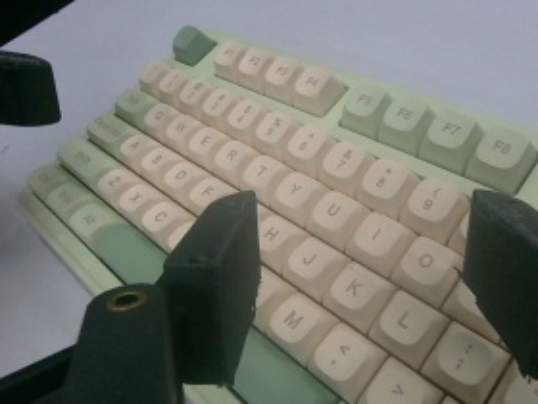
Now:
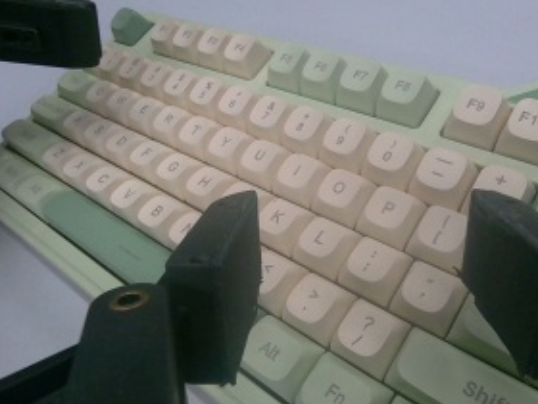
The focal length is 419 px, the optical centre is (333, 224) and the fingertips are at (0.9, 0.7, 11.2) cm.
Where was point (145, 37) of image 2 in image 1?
[207, 58]
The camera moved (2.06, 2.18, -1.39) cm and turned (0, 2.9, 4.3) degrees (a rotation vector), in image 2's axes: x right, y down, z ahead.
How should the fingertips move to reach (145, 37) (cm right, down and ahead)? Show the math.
In image 1: (207, 58)
Lens distortion: small
Corrected for the turn = (207, 58) rotated by (0, -2.9, -4.3) degrees = (171, 66)
Disparity in y = 66 - 37 = 29 px
Pixels from centre = 66 - 224 = -158 px
Depth = (focal length * move down - pixels from centre * move ahead) / disparity = (419 * 2.18 - (-158) * (-1.39)) / 29 = (913.42 - 219.62) / 29 = 693.8 / 29 = 23.9 cm
Right of the camera ~ -10.9 cm
Down from the camera ~ -10.8 cm
From the fingertips = (right, down, depth) - fingertips = (-10.9, -10.8, 23.9) - (0.9, 0.7, 11.2) = (-11.8, -11.5, 12.7) cm
If I closed now, would that point be between the fingertips? no
